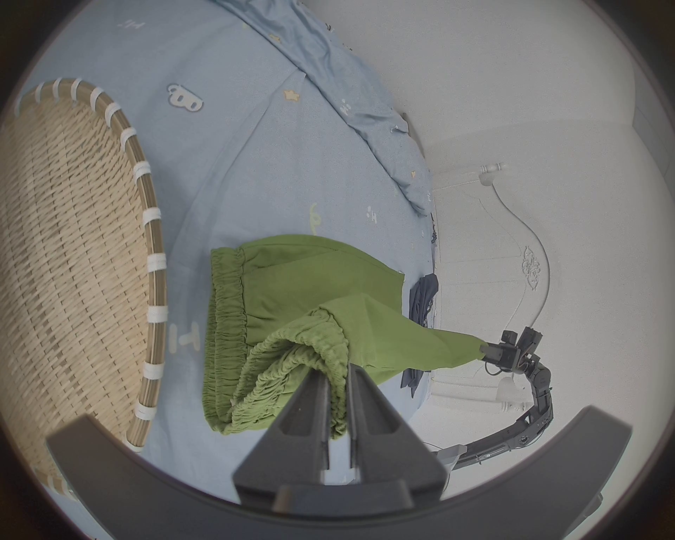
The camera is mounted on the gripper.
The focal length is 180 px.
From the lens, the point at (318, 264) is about 25.9 centimeters away.
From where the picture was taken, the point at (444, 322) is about 88.4 centimeters away.
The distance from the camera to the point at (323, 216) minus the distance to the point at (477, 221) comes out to -60.7 centimeters.
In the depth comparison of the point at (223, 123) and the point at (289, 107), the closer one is the point at (223, 123).
